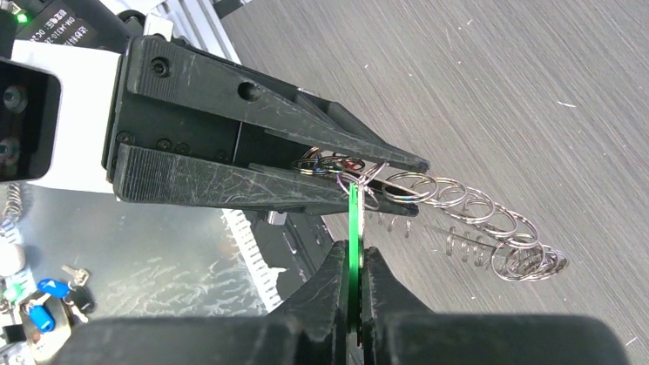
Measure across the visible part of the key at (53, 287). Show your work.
Actual span: about 5.0 cm
Edge pixels: (39, 282), (68, 293)
Apparent span = sqrt((68 - 39)^2 + (293 - 282)^2) = 31 px
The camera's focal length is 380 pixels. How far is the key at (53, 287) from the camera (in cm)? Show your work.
Depth = focal length * actual span / apparent span = 380 * 5.0 / 31 = 61.3 cm
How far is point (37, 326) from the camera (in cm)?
57.0
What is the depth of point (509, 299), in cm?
48.3
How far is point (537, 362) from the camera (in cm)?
3.2
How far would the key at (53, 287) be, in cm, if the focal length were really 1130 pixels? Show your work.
Depth = focal length * actual span / apparent span = 1130 * 5.0 / 31 = 182.3 cm
